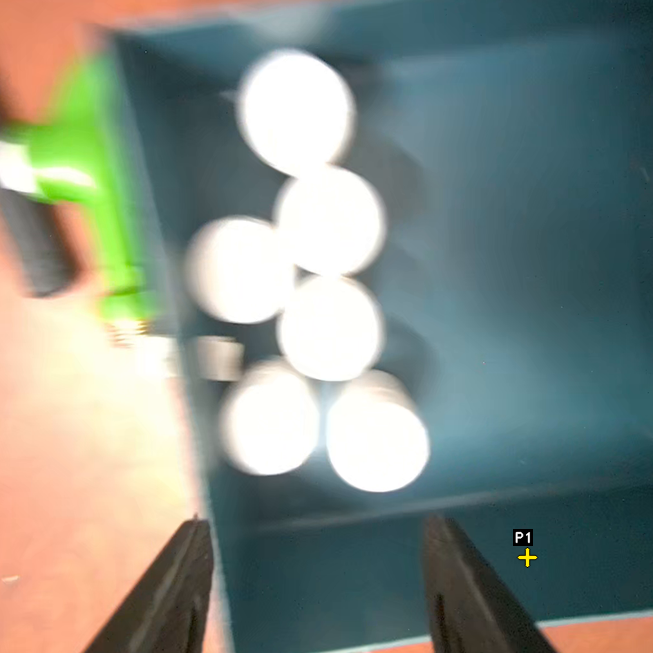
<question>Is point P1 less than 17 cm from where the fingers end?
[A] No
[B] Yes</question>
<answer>B</answer>
